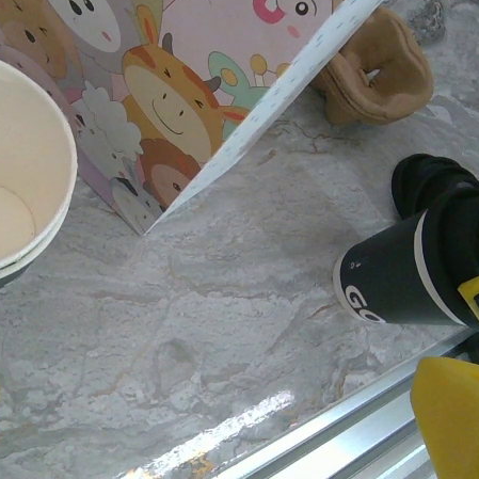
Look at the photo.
1. find the forward offset of the gift bag at (172, 63) from the fingertips along the approach axis
Answer in meters. Tell me briefly.
0.103 metres forward.
2. Where does the gift bag at (172, 63) sit laterally compared with the fingertips in meters? Tell me briefly.
0.012 metres to the left, more or less.
